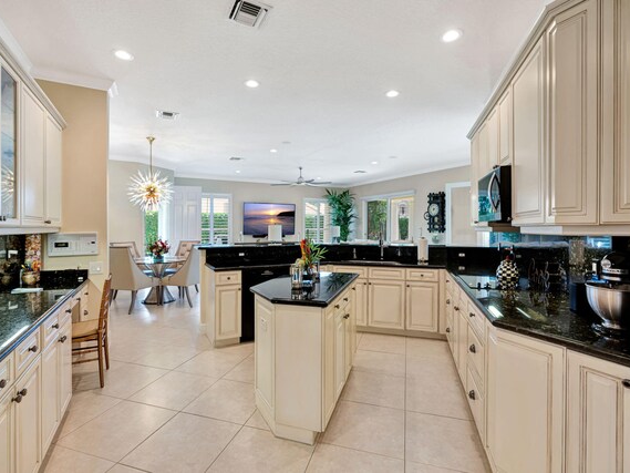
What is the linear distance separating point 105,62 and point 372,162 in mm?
5323

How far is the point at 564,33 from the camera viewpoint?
5.32 ft

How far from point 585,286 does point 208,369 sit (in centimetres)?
308

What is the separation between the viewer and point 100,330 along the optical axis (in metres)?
2.82

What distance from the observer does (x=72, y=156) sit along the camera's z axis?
10.4 feet

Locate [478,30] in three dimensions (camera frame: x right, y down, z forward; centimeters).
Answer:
(120, -152, 245)

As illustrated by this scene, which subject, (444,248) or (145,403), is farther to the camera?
(444,248)

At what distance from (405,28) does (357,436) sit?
2.89 metres

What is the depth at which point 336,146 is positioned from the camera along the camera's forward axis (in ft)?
19.4

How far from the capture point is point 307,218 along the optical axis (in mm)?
10520

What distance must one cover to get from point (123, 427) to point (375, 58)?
3472 mm

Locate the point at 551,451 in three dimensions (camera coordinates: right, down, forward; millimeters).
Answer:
(1029, 936, 1458)

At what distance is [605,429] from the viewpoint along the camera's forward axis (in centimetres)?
129

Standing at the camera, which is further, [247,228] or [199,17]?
[247,228]

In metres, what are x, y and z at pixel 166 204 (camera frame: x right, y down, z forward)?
(-3.54, -0.76, 7.70)

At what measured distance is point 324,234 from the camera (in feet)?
35.3

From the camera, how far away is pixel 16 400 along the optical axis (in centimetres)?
144

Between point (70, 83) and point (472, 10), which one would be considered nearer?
point (472, 10)

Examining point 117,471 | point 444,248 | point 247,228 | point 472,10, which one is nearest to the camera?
point 117,471

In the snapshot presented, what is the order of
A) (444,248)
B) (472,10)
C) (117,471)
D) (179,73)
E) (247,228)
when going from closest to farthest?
(117,471) → (472,10) → (179,73) → (444,248) → (247,228)

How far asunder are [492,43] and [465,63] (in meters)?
0.33

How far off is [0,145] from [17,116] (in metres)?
0.35

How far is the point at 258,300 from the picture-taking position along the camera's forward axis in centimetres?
244
